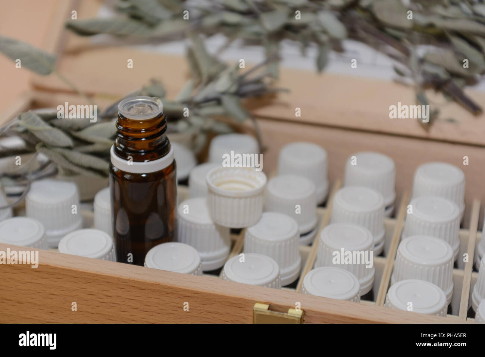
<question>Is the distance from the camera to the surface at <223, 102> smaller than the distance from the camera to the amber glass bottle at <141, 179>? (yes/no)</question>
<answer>no</answer>
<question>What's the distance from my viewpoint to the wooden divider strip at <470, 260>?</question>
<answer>Around 35.9 cm.</answer>
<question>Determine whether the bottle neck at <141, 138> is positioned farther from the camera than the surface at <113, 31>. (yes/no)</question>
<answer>no</answer>
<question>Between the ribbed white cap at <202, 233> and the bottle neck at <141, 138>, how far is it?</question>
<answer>About 5.6 cm, straight-line.</answer>
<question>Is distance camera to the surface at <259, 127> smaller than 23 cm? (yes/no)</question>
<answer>no</answer>
